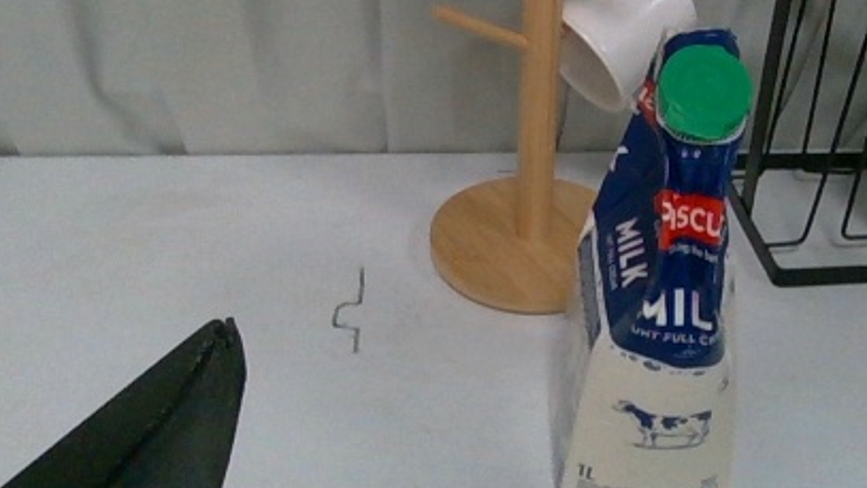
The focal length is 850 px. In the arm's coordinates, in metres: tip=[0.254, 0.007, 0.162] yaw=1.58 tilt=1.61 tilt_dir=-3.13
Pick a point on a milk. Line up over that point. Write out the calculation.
Milk: at (659, 288)
Going straight down, the gripper lands: below the image
Error right in the image ~ 0.049 m
Error up in the image ~ 0.155 m
Image right, in the arm's axes = (cos(yaw), sin(yaw)) = (cos(1.58), sin(1.58)) = (-0.009, 1.000)
Image up, in the arm's axes = (-sin(yaw), cos(yaw)) = (-1.000, -0.009)
Move = error right * image right + error up * image up = 0.049 * (-0.009, 1.000) + 0.155 * (-1.000, -0.009) = (-0.155, 0.048) m
Goal = tip + move = (0.254, 0.007) + (-0.155, 0.048) = (0.099, 0.055) m
Distance to move = sqrt((-0.155)**2 + 0.048**2) = 0.162 m
Lined up before moving (within 0.02 m)? 0.162 >= 0.02, so no
